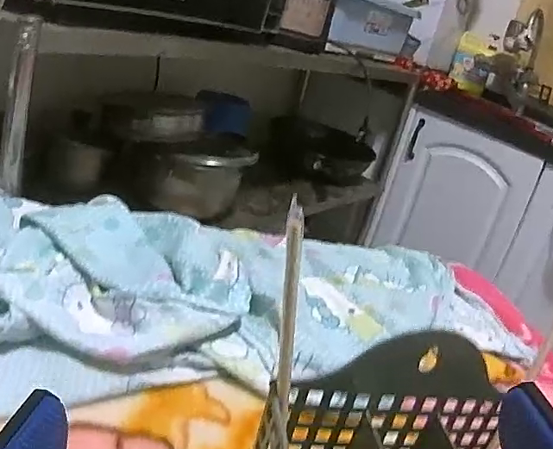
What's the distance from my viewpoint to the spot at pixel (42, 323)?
Approximately 38 cm.

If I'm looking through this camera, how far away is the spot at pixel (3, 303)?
Approximately 38 cm.

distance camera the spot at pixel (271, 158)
Approximately 147 cm.

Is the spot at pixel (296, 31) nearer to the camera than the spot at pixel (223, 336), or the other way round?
The spot at pixel (223, 336).

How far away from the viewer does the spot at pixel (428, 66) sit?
Approximately 174 cm.

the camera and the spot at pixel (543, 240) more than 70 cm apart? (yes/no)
Yes.

